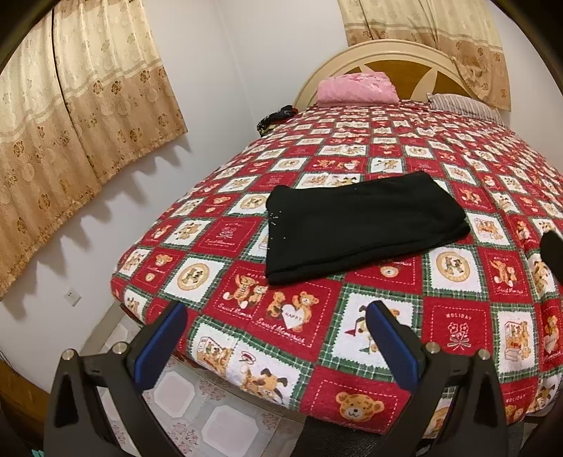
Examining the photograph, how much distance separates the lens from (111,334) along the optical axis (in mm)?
950

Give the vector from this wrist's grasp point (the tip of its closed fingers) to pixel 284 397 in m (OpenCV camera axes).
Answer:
(0.009, 0.111, 0.029)

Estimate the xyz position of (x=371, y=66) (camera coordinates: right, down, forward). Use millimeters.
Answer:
(799, -1432, 1216)

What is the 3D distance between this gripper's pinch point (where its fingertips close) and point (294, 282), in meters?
0.125

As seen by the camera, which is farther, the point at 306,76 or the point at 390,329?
the point at 306,76

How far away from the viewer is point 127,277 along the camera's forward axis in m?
0.342

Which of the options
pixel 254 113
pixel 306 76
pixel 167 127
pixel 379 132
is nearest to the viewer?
pixel 379 132

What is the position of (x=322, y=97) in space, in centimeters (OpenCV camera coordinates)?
(33.7, -100.6, 126.7)

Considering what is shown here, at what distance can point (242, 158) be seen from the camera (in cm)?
71.9

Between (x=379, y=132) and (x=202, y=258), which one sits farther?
(x=379, y=132)

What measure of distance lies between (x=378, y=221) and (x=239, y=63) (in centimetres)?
232.3

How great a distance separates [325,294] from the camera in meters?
0.229

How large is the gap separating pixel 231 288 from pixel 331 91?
5.009ft

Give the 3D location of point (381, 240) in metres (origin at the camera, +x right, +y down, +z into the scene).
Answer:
(0.127, 0.002, 0.235)

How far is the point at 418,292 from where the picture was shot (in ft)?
0.630

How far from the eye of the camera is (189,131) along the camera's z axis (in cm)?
139.0

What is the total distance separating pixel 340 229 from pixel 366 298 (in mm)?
94

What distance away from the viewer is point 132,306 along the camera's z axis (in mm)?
291

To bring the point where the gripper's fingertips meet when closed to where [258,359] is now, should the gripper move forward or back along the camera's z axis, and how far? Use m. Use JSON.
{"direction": "forward", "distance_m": 0.061}

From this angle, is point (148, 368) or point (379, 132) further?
point (379, 132)

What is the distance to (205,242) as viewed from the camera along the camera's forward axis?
1.178 ft

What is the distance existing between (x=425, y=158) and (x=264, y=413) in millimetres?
916

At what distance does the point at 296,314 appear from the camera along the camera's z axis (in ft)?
0.722

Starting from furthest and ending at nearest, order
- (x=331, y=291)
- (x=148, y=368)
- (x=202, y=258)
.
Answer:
(x=202, y=258)
(x=331, y=291)
(x=148, y=368)

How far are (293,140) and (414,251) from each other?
2.075 ft

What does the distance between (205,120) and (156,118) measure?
0.545 metres

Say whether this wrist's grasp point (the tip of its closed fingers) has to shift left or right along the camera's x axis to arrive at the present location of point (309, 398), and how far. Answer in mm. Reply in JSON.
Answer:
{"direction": "right", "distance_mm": 30}
